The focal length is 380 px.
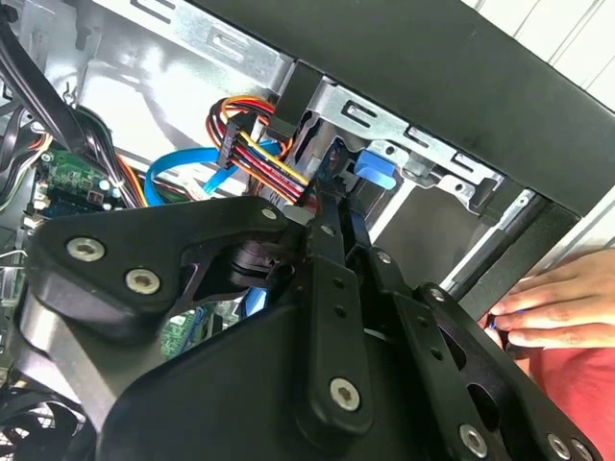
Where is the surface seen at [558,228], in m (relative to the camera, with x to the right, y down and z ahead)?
(0.104, 0.000, 0.155)

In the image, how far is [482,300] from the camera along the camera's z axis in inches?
6.86

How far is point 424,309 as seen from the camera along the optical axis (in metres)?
0.099

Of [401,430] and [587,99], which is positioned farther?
[587,99]

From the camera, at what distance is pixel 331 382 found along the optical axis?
0.208 ft

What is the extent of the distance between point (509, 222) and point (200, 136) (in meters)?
0.229

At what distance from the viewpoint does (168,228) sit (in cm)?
8.5

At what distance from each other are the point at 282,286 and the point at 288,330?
0.031 m

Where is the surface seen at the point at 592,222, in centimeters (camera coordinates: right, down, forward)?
(29.0, -0.7, 38.2)

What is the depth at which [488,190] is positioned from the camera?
0.152m

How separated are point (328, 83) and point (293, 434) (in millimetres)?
101

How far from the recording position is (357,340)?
7.6 centimetres

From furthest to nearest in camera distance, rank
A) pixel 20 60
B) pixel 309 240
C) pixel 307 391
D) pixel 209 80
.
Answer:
1. pixel 209 80
2. pixel 20 60
3. pixel 309 240
4. pixel 307 391

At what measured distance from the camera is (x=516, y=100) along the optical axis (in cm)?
12.5

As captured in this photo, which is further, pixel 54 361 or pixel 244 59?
pixel 244 59

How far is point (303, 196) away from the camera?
0.507ft

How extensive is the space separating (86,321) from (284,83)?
9.0cm

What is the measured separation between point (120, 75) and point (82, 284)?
257 mm

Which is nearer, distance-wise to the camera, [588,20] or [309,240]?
[309,240]

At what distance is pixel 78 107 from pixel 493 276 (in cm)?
24.0

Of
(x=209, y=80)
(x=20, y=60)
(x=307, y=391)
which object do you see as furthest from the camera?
(x=209, y=80)

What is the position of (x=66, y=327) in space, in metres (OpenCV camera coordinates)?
(-0.041, 0.017, 0.065)

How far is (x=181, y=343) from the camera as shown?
0.396m
